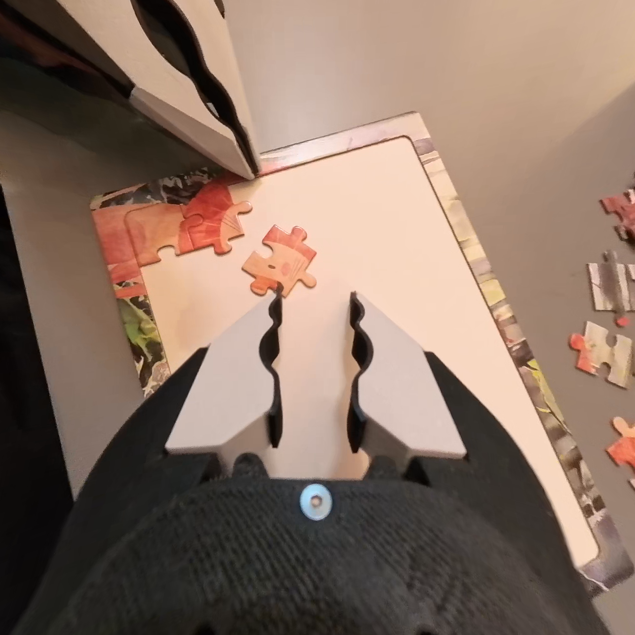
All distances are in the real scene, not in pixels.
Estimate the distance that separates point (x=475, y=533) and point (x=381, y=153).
Looks like 19.8 cm.
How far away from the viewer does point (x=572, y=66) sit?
Roughly 20.1 cm from the viewpoint.
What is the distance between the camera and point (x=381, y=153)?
Around 17.8 cm.
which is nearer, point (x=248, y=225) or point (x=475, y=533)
The nearer one is point (x=475, y=533).
